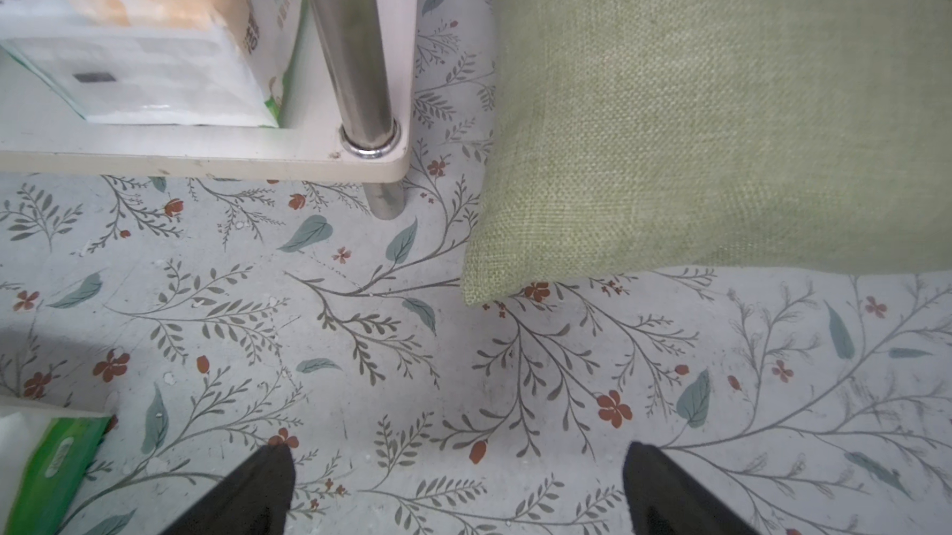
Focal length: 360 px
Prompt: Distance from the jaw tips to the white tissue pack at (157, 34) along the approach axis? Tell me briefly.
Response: Close to 9.1cm.

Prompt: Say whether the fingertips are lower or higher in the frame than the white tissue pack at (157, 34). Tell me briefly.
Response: In the frame, the fingertips appear lower than the white tissue pack at (157, 34).

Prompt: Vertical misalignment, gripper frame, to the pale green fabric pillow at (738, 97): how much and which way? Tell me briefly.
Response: 8.0cm up.

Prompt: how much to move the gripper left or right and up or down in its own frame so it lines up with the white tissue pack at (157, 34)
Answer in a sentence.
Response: Go 11.3cm to the left and 9.9cm up.

